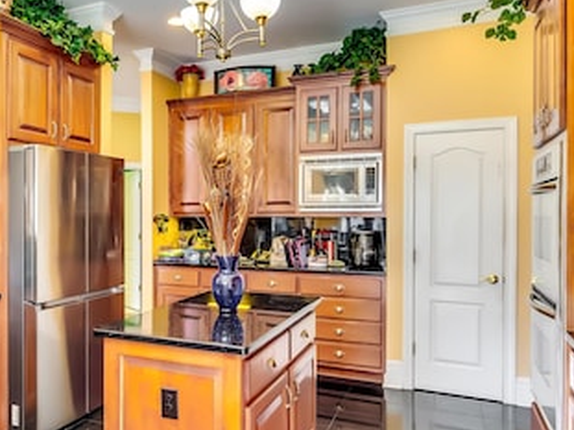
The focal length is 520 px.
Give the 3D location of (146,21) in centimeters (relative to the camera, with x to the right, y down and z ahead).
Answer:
(-116, -157, 409)

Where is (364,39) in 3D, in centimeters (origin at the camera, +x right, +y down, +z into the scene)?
(58, -141, 437)

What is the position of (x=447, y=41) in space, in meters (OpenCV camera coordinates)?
(1.17, -1.31, 4.24)

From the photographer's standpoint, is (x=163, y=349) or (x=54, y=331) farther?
(x=54, y=331)

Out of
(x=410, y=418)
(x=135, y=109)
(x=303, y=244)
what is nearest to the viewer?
(x=410, y=418)

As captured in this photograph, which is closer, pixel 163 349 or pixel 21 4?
pixel 163 349

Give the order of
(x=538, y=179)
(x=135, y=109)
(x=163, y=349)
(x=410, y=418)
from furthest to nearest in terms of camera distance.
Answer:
1. (x=135, y=109)
2. (x=410, y=418)
3. (x=538, y=179)
4. (x=163, y=349)

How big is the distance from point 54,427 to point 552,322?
2725 mm

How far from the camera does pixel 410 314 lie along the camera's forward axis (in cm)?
430

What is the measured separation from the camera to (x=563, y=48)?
2.29 meters

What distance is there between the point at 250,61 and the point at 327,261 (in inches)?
83.3

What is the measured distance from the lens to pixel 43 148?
2.91 metres

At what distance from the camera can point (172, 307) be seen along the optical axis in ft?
8.05

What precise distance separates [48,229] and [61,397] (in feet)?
3.48

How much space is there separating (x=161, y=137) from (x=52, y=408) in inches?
111

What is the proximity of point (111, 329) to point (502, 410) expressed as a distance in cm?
306

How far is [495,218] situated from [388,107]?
1161 mm

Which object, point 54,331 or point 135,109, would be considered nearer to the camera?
point 54,331

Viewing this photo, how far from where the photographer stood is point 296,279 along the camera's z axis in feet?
14.3

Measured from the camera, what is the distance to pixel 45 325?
2917 millimetres

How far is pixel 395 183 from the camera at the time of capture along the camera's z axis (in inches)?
172

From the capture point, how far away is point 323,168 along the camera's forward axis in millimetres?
4544

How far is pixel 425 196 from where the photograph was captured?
14.1 ft
